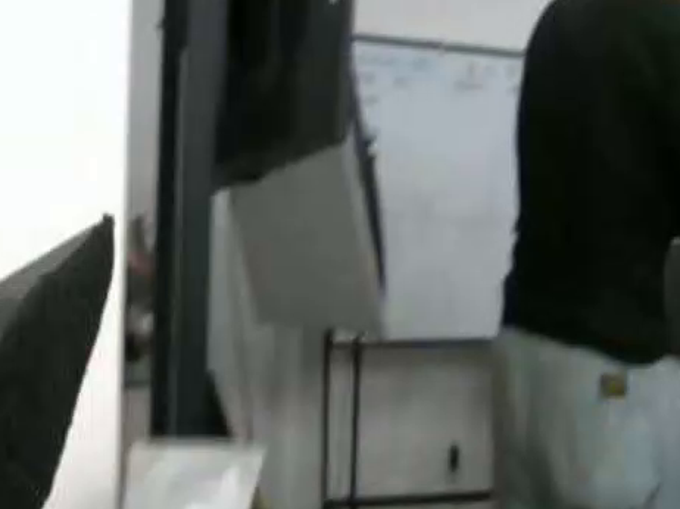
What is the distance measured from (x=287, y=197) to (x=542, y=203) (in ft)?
2.54

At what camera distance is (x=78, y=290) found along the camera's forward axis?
4.41 inches

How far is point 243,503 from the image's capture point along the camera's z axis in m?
0.70

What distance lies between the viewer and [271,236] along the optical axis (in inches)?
81.86

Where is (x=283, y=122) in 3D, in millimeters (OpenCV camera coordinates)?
(-65, -113, 828)

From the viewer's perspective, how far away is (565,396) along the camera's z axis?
133.9cm

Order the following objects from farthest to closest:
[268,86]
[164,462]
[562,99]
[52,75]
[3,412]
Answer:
[562,99], [268,86], [52,75], [164,462], [3,412]

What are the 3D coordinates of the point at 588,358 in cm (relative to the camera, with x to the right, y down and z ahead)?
(45.8, 14.5, 132.1)

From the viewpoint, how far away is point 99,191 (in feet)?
2.46

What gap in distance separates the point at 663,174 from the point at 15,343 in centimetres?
136.9

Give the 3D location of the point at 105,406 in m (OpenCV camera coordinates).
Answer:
(-0.249, 0.122, 0.751)

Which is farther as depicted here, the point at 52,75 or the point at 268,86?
the point at 268,86

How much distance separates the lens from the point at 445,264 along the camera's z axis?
2984mm

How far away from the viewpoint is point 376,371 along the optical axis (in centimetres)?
309.6

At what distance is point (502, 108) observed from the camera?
3.03 meters

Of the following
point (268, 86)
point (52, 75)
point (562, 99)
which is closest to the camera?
point (52, 75)

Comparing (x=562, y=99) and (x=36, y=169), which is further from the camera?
(x=562, y=99)

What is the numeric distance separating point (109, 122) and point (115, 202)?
63 mm

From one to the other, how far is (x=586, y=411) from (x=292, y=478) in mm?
1961

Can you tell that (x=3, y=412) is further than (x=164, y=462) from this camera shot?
No

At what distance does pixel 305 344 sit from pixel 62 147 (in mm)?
2369

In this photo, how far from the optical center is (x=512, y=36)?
3.16m

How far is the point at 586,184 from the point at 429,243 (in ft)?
5.33
